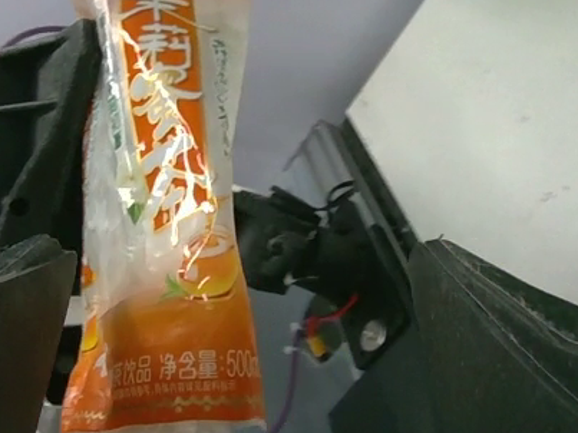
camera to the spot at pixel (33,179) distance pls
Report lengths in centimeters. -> The spot at pixel (33,179) sits about 22.0 cm away.
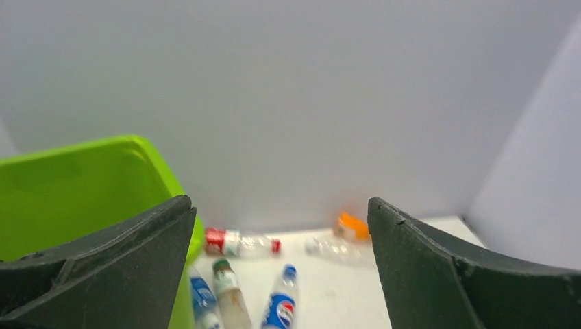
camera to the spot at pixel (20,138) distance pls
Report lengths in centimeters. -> The spot at pixel (20,138) sits about 56.8 cm away.
